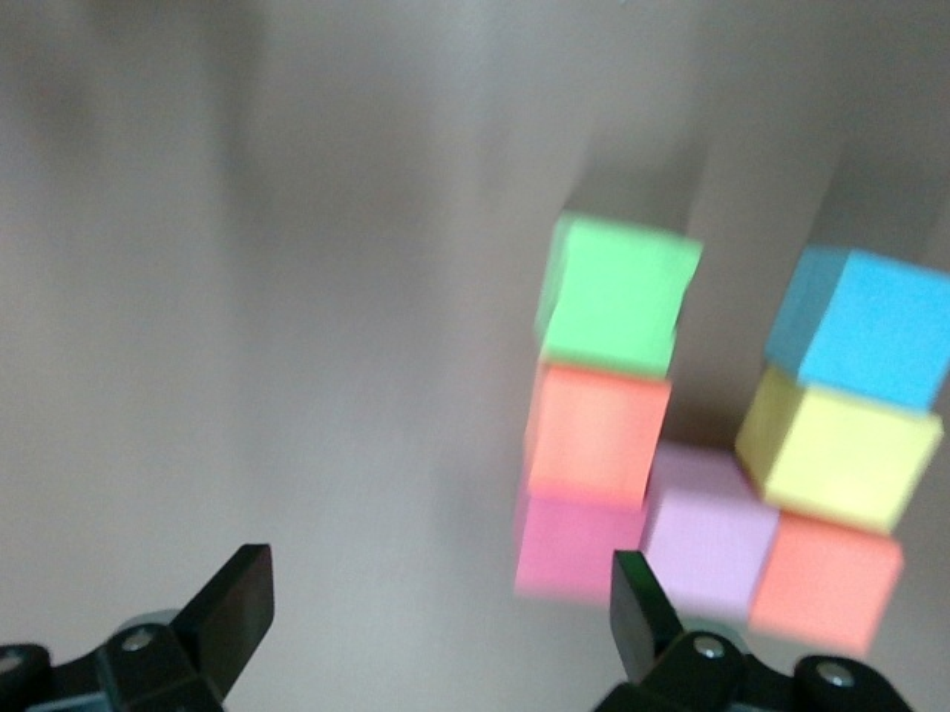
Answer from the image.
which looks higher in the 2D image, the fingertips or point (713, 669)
The fingertips
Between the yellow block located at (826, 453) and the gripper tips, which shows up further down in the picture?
The gripper tips
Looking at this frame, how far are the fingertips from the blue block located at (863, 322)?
Around 22 cm
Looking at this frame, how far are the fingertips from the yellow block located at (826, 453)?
Around 21 cm
